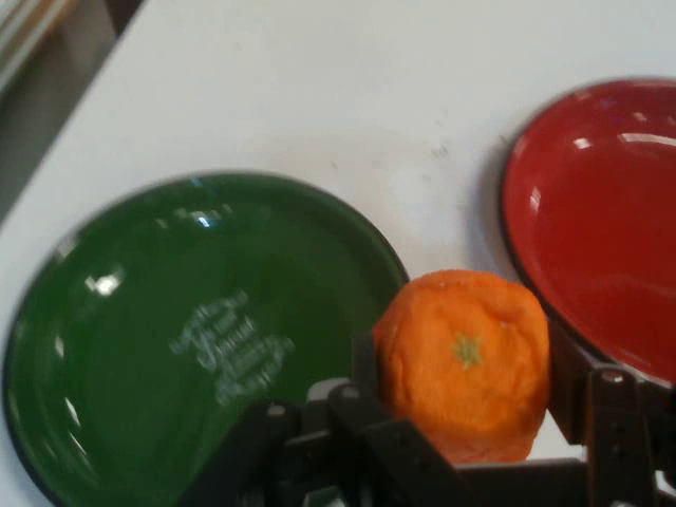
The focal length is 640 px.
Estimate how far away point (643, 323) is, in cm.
38.7
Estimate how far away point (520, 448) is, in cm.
16.0
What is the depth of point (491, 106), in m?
0.49
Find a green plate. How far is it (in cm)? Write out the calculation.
Pixel: (127, 349)
Edges: (16, 448), (345, 204)
Span in pixels = √((345 - 16)² + (448 - 204)²) = 410 px
True span ≈ 22.2 cm
Depth = focal length × true span / span in pixels = 640 × 22.2 / 410 = 34.7 cm
